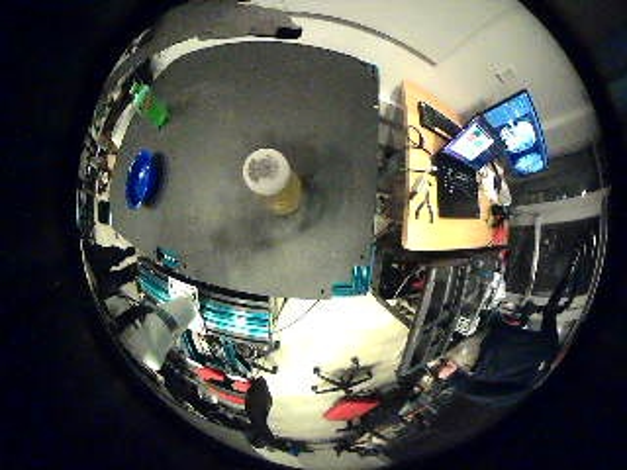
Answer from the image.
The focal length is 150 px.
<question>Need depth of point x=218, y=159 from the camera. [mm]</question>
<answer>292</answer>
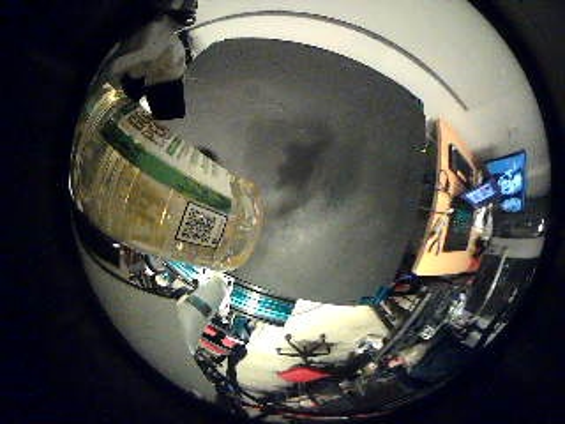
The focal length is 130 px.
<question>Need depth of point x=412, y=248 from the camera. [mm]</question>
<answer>652</answer>
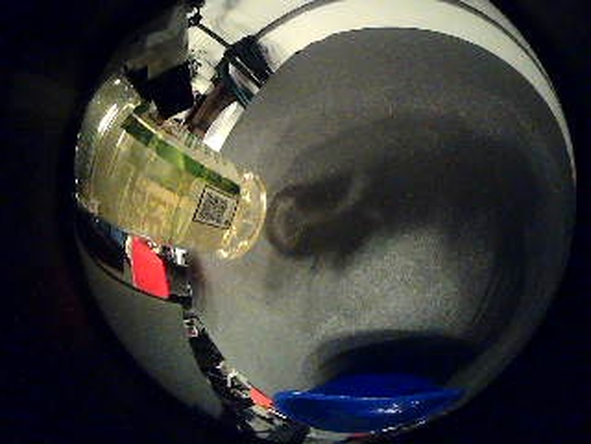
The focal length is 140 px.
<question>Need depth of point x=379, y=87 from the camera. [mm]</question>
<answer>150</answer>
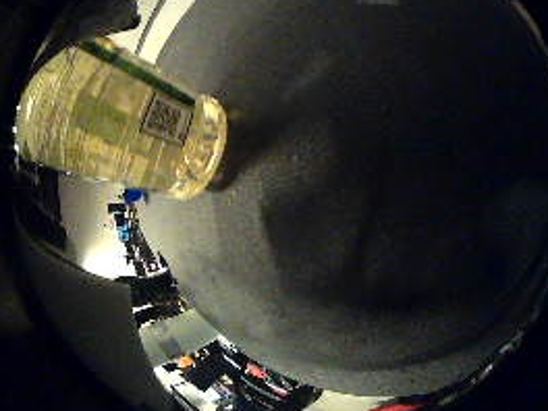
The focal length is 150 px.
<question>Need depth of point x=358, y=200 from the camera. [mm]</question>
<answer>59</answer>
